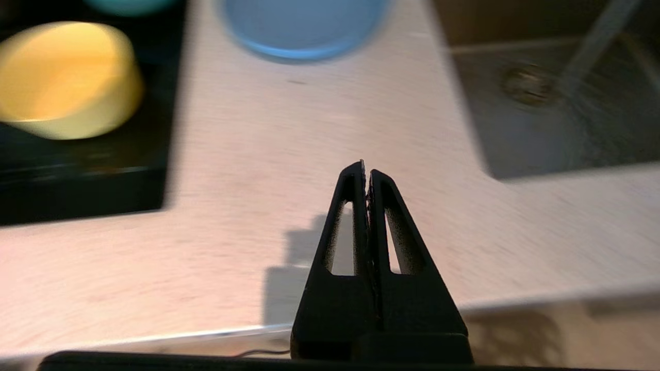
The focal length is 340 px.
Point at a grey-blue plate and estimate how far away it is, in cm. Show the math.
Pixel: (304, 26)
Endpoints: (231, 30), (374, 30)
Size in pixels = 374 - 231 = 143 px
Physical size: about 15.4 cm
Distance = focal length * physical size / size in pixels = 340 * 15.4 / 143 = 36.6 cm
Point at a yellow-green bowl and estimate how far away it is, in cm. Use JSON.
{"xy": [67, 80], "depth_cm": 33.6}
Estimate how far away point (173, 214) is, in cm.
29.4
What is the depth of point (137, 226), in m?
0.29
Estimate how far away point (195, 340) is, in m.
0.25
